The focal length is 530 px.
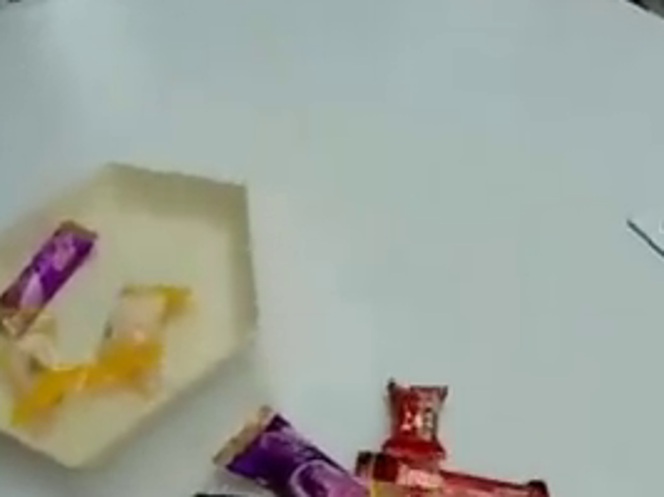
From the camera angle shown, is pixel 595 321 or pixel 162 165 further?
pixel 162 165

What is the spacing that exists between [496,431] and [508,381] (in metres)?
0.03

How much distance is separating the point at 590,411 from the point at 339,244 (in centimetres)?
18.5

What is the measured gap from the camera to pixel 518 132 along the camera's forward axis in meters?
0.44

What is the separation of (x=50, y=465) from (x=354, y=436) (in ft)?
0.55

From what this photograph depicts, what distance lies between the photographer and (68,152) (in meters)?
0.44

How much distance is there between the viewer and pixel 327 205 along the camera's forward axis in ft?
1.21

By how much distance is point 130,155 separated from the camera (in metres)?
0.42

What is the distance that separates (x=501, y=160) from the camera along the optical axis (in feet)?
1.34

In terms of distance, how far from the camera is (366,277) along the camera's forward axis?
1.054ft

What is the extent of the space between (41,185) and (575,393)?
0.44 metres

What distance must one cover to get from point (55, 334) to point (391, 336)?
0.20 m

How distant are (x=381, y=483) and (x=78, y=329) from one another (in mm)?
204

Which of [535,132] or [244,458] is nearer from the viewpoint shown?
[244,458]

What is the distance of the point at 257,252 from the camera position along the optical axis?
33.8cm

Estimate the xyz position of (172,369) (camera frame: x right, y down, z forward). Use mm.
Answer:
(-88, 62, 273)

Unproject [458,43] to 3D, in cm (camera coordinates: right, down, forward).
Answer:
(13.9, -24.7, 57.6)

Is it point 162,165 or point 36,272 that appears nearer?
point 36,272

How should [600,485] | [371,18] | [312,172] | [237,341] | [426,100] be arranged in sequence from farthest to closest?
[371,18] → [426,100] → [312,172] → [237,341] → [600,485]

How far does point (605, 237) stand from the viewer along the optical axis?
13.72 inches

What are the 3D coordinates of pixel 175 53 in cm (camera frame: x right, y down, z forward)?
(-18.4, -23.2, 56.8)

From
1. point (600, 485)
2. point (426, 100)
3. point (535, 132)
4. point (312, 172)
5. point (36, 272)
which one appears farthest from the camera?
point (426, 100)

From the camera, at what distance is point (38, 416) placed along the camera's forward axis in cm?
23.7
